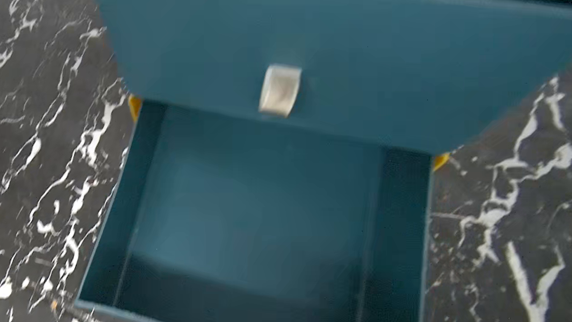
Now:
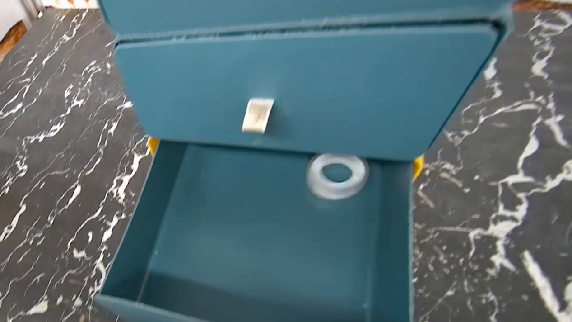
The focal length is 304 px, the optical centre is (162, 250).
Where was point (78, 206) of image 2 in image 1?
[39, 167]
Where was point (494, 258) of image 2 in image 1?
[480, 248]
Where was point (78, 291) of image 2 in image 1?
[47, 274]
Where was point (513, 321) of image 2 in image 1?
[490, 313]
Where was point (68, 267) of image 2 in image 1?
[32, 243]
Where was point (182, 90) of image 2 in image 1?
[183, 44]
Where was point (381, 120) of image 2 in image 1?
[423, 109]
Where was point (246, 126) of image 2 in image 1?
[266, 105]
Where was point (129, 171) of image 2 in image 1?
[100, 125]
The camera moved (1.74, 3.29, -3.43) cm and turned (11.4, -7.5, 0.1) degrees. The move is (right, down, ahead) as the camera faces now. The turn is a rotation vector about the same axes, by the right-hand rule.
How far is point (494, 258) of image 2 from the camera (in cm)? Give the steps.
Match in image 1: (480, 248)
Lens distortion: small
Corrected for the turn = (480, 248) rotated by (-11.4, 7.5, -0.1) degrees = (586, 314)
Parallax in x = 586 - 494 = 92 px
Pixels from centre = 586 - 162 = 424 px
Depth = (focal length * move right - pixels from centre * move ahead) / parallax = (304 * 1.74 - 424 * (-3.43)) / 92 = (528.96 - (-1454.32)) / 92 = 1983.28 / 92 = 21.6 cm
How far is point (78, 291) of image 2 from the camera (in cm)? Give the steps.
Match in image 1: (47, 274)
Lens distortion: small
Corrected for the turn = (47, 274) rotated by (-11.4, 7.5, -0.1) degrees = (88, 335)
Parallax in y = 335 - 291 = 44 px
Pixels from centre = 335 - 250 = 85 px
Depth = (focal length * move down - pixels from centre * move ahead) / parallax = (304 * 3.29 - 85 * (-3.43)) / 44 = (1000.16 - (-291.55)) / 44 = 1291.71 / 44 = 29.4 cm
